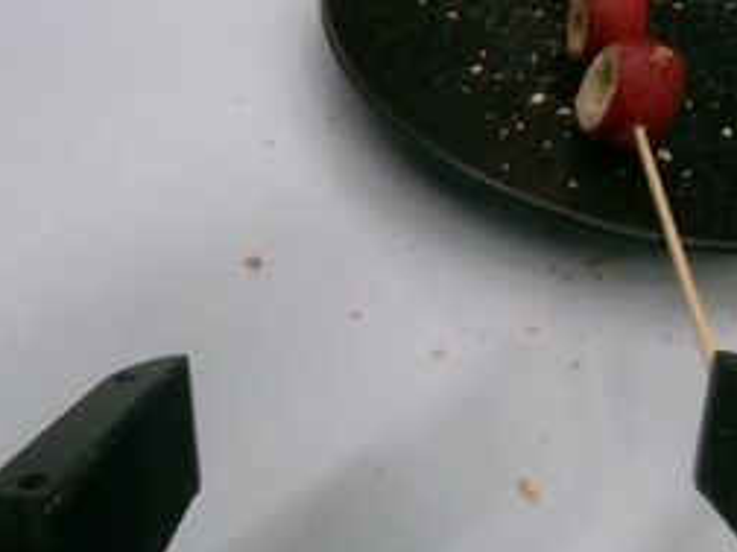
In camera-relative terms, what left/right, up/down and forward/back movement carries the cored red fruit at column 633, row 86 to the position of the thin wooden skewer at column 641, row 132? (Unit: centimeters) 0.4 cm right, then 1.2 cm down, then 0.3 cm forward
Does the cored red fruit at column 633, row 86 measure under 6 cm across? True or false? true
